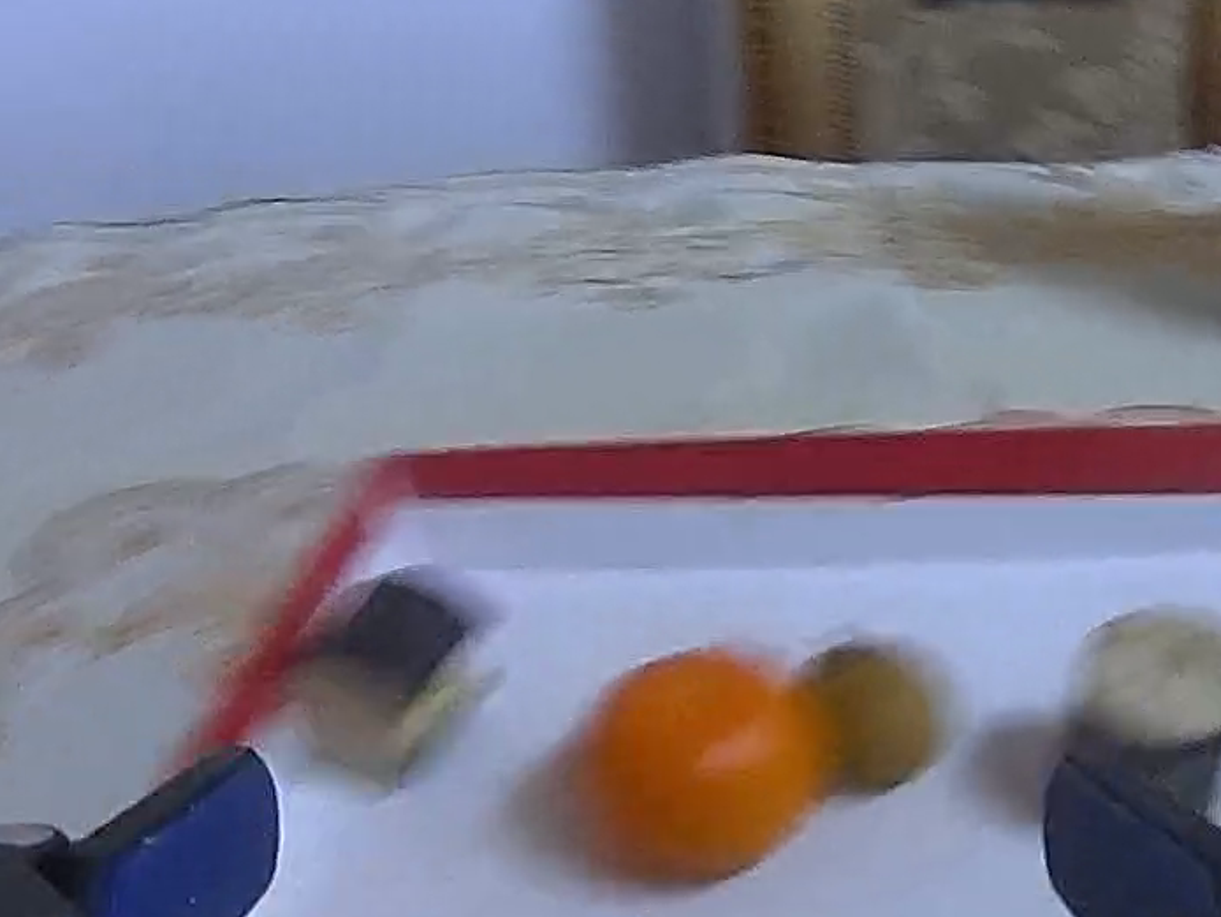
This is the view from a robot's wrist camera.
Query: The brown kiwi-like fruit at pixel (880,701) — how wide is it in reality?
A. 0.2 in
B. 0.9 in
C. 0.5 in
D. 0.3 in
Result: B
Query: How much jaw opening does the orange require?
A. 0.8 in
B. 1.8 in
C. 3.9 in
Result: B
Query: What's the z-distance of the orange from the camera?
A. 14.1 in
B. 5.4 in
C. 3.4 in
D. 8.8 in
Result: D
Query: what's the real distance the brown kiwi-like fruit at pixel (880,701) to the orange at pixel (704,748)
A. 2.3 in
B. 3.4 in
C. 1.6 in
Result: C
